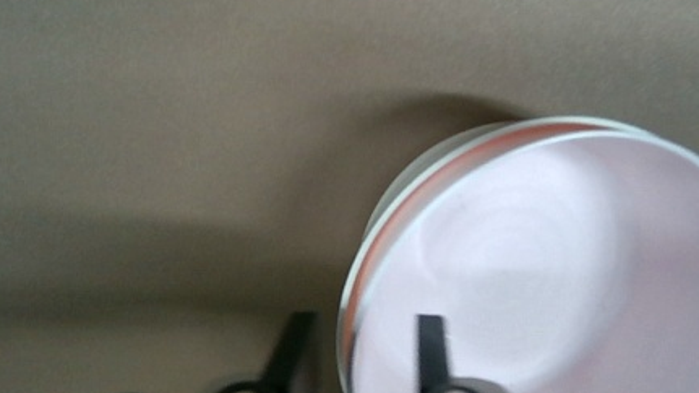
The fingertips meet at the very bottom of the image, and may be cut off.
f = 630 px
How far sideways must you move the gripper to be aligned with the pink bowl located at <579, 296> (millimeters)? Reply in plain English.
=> Laterally, the pink bowl located at <579, 296> lies away from the gripper tips by 65 millimeters to the right.
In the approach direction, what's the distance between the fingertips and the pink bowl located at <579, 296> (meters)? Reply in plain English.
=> Along the tool axis, the pink bowl located at <579, 296> sits beyond the tool tip by 0.036 meters.
